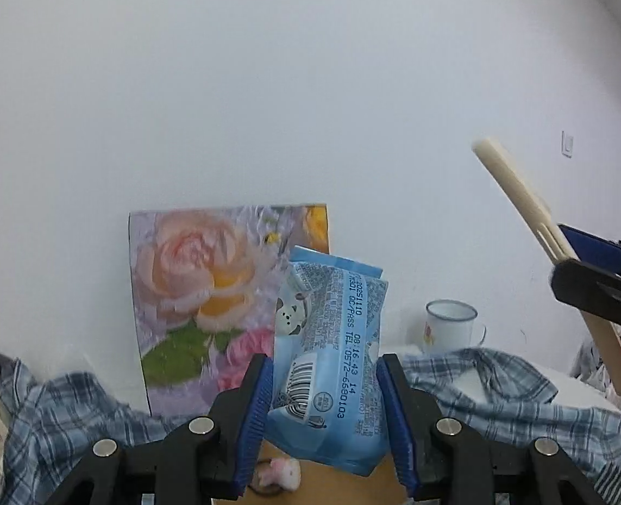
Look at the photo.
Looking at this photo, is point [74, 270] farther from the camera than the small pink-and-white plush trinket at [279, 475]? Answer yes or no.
Yes.

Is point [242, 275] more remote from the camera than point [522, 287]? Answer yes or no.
No.

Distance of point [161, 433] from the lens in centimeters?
35.0

